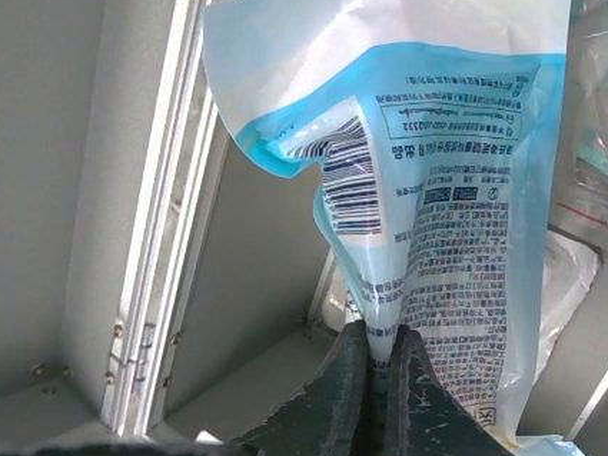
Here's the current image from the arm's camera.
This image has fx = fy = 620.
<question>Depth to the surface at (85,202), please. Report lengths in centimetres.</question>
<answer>22.5 cm</answer>
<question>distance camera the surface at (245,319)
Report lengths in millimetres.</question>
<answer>274 mm</answer>
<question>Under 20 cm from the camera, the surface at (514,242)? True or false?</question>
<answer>true</answer>
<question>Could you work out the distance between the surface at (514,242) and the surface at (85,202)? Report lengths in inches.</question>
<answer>5.8 in</answer>
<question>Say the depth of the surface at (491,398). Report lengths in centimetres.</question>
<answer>14.9 cm</answer>
